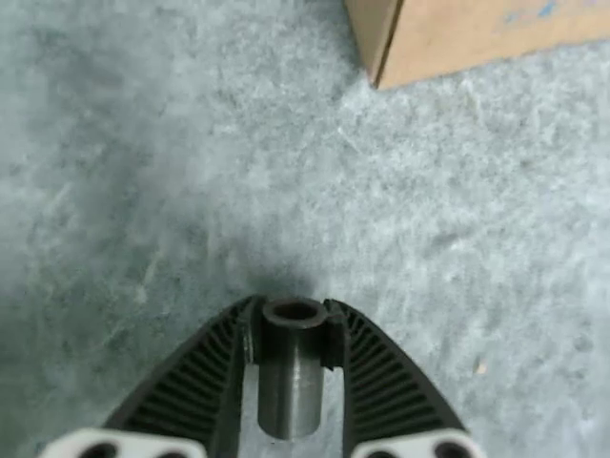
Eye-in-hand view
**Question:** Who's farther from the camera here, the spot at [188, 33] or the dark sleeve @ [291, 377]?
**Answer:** The spot at [188, 33]

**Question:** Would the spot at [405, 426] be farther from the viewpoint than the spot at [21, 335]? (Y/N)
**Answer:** N

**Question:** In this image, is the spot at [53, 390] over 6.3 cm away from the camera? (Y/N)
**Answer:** Y

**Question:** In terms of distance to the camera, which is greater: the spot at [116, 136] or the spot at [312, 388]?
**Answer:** The spot at [116, 136]

